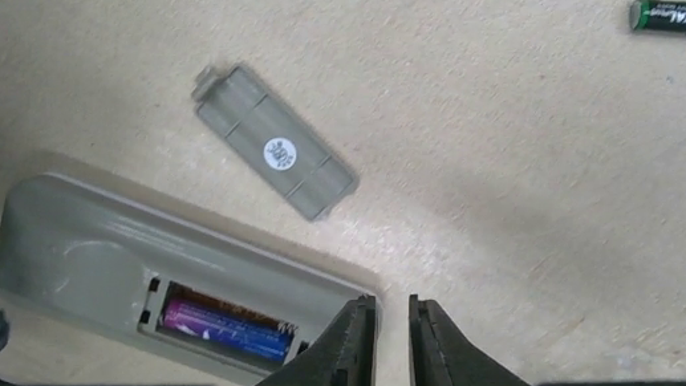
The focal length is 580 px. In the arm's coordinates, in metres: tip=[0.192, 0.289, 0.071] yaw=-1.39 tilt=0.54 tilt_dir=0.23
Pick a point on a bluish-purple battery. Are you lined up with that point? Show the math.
Bluish-purple battery: at (208, 324)
Going straight down, the gripper lands at: (399, 228)
Error right in the image ≈ -0.064 m
Error up in the image ≈ -0.029 m
Image right, in the arm's axes = (cos(yaw), sin(yaw)) = (cos(-1.39), sin(-1.39)) = (0.180, -0.984)
Image up, in the arm's axes = (-sin(yaw), cos(yaw)) = (0.984, 0.180)
Move = error right × image right + error up × image up = -0.064 × (0.180, -0.984) + (-0.029) × (0.984, 0.180) = (-0.040, 0.058) m
Goal = tip + move = (0.192, 0.289) + (-0.040, 0.058) = (0.152, 0.347) m
Distance to move = √((-0.040)² + 0.058²) = 0.070 m
Lined up (within 0.02 m)? 0.070 ≥ 0.02, so no
